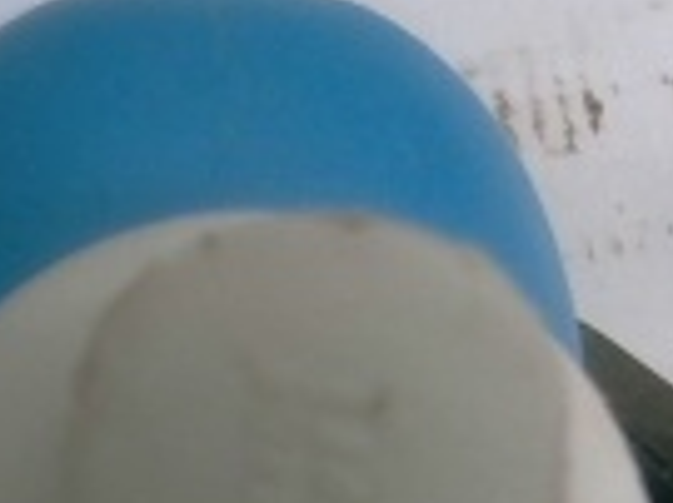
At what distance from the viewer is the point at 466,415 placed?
6.4 centimetres

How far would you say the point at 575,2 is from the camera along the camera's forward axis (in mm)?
469

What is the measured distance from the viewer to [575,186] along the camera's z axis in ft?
1.53

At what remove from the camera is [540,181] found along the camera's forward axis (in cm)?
46.3

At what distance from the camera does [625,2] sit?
47.3 cm

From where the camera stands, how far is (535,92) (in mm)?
464

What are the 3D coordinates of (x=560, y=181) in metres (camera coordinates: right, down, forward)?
(0.084, -0.027, 0.465)

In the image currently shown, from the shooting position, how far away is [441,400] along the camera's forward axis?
0.06 meters

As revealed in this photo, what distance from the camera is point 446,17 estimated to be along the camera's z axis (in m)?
0.46

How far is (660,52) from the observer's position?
1.557 feet
